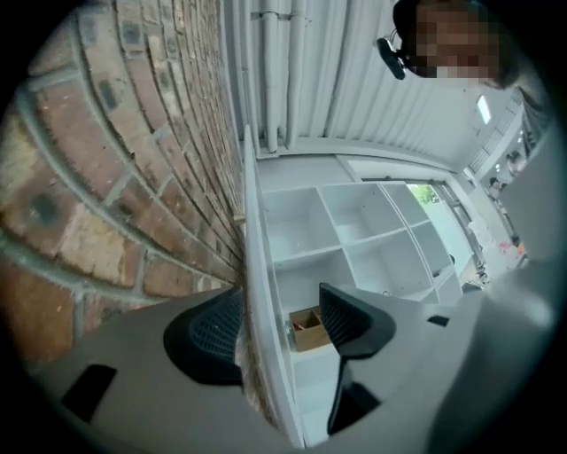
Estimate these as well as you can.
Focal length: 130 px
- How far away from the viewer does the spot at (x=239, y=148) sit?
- Close to 1052 millimetres.
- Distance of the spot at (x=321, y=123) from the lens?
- The spot at (x=321, y=123) sits about 1223 millimetres away.
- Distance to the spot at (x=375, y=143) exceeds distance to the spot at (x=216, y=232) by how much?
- That's about 1100 millimetres.
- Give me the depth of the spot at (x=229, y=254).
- It's about 429 millimetres away.
